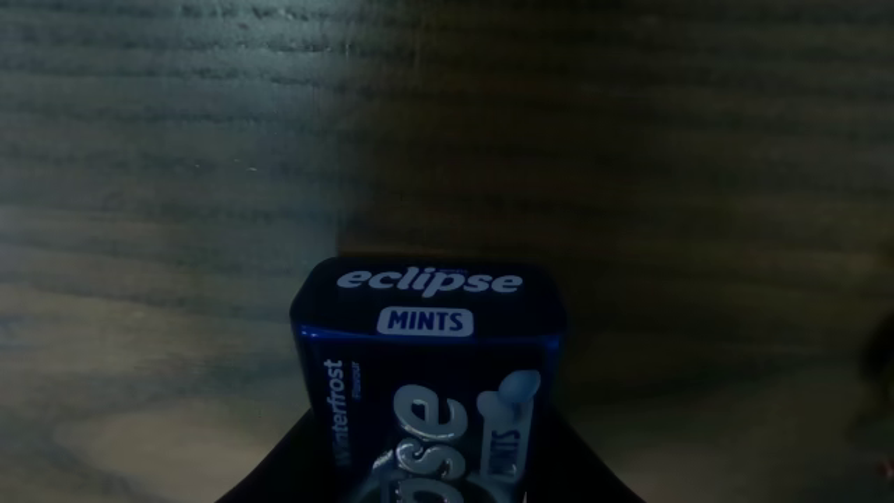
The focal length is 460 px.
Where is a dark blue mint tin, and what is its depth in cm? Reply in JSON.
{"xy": [429, 334], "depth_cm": 6.0}
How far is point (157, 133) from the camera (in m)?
0.072
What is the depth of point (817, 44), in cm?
6.2
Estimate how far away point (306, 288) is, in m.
0.068
